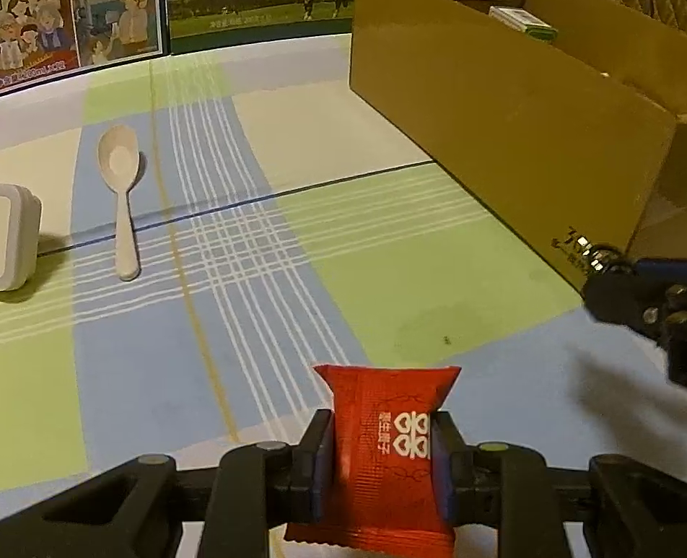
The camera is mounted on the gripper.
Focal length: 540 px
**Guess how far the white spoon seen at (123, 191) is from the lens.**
About 36.9 cm.

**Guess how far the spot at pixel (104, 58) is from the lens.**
About 54.3 cm.

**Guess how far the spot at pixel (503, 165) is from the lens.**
About 34.0 cm.

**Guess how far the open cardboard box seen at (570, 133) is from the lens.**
About 27.4 cm.

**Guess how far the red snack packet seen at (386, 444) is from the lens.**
About 13.7 cm.

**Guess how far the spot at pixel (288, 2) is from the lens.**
About 58.5 cm.

